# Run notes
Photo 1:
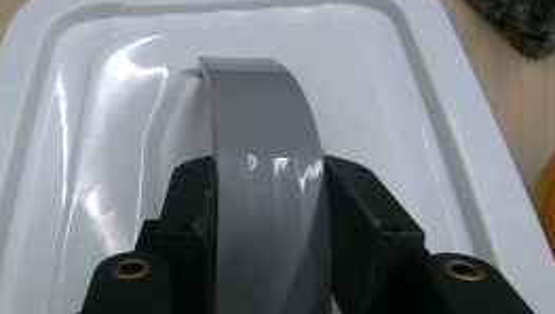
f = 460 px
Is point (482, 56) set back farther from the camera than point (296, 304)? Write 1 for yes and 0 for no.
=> 1
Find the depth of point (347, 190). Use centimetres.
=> 9 cm
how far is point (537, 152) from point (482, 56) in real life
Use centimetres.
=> 8 cm
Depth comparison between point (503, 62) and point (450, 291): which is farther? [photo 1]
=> Point (503, 62)
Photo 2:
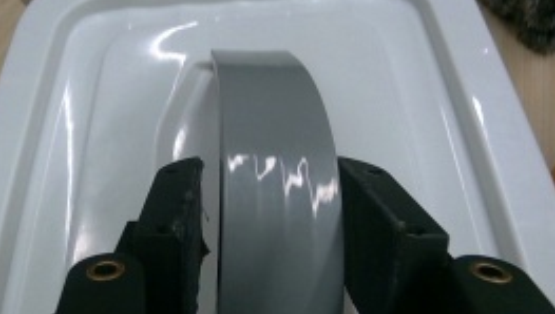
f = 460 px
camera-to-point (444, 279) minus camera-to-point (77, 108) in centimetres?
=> -12 cm
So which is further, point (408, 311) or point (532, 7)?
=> Point (532, 7)
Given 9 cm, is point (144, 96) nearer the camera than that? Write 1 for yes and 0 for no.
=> 0
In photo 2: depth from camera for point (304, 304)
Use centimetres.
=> 9 cm
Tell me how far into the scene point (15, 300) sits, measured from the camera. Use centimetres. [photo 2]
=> 15 cm
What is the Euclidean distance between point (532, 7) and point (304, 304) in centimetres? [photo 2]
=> 30 cm
